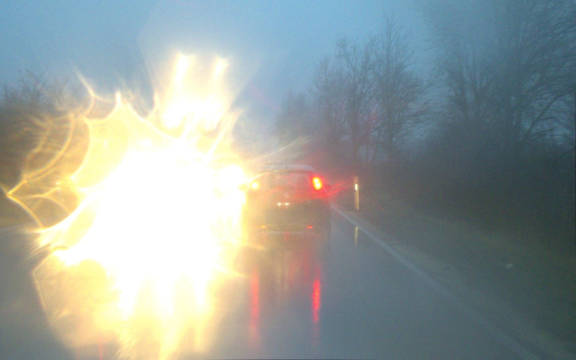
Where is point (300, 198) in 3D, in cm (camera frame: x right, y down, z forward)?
(25, 39, 1811)

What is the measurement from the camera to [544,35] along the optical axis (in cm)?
2577

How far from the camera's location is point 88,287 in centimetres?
1208

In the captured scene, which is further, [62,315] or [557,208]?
[557,208]

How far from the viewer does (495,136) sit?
89.2ft

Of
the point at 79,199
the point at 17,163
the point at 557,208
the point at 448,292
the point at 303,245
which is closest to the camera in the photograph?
the point at 448,292

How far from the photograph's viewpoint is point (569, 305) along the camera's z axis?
11687 millimetres

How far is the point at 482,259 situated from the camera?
52.0 ft

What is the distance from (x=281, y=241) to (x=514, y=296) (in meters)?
6.70

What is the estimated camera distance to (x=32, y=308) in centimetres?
1043

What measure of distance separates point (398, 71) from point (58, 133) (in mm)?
16472

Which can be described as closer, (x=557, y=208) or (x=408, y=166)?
(x=557, y=208)

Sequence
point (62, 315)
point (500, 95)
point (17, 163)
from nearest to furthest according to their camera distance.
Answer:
point (62, 315) → point (500, 95) → point (17, 163)

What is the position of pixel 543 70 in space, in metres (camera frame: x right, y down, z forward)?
(6.48, -2.65, 25.88)

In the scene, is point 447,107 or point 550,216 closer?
point 550,216

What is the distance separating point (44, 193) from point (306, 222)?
50.3 feet

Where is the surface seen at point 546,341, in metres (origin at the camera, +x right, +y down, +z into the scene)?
(2.30, 1.45, 9.08)

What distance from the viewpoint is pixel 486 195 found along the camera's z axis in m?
27.7

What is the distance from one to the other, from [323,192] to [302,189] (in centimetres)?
38

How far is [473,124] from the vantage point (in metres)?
32.6

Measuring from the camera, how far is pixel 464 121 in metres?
32.5

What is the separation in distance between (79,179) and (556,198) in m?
16.0

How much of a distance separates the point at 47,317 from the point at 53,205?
22.1 metres
